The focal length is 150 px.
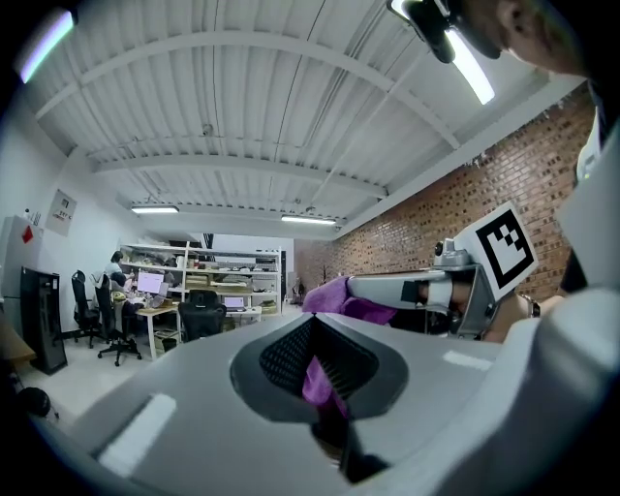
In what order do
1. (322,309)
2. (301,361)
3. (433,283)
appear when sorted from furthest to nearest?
(322,309), (433,283), (301,361)

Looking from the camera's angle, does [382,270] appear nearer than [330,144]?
No

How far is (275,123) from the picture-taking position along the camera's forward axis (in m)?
1.609

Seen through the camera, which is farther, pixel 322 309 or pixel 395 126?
pixel 395 126

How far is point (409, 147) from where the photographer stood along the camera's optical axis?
6.434 ft

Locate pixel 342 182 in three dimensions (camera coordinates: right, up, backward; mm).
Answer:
(514, 1033, -2652)

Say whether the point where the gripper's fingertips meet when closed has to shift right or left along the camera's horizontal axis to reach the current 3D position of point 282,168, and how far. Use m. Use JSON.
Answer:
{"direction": "left", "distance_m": 0.564}

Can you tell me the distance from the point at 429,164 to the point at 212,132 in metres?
3.470

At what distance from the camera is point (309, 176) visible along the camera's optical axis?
2452mm

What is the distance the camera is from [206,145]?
1.691 meters

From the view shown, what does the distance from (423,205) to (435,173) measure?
582 millimetres

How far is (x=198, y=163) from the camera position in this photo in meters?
1.802

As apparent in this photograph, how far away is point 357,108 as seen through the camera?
1442 mm

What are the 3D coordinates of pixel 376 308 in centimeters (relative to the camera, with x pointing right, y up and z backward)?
(6.9, -8.1, -14.8)

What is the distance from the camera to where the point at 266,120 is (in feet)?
5.089

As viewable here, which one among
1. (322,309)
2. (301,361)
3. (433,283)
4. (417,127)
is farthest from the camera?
(417,127)

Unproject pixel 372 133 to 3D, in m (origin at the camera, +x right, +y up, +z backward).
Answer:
(0.832, 1.515, -1.788)

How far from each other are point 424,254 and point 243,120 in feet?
10.891

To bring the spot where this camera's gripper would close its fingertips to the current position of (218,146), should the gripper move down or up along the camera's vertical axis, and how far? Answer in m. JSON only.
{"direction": "up", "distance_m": 1.424}

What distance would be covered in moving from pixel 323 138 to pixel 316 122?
27.1 centimetres

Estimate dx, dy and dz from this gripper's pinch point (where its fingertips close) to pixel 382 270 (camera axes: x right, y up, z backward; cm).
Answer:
(135.7, -64.1, -267.7)

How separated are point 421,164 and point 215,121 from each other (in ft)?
11.076

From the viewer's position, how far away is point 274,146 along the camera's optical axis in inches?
77.55

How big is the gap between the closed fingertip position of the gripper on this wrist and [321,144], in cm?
239.3

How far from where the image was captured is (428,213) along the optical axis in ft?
6.781

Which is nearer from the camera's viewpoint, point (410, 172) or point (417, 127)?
point (417, 127)

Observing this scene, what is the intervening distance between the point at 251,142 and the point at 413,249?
313.9 cm
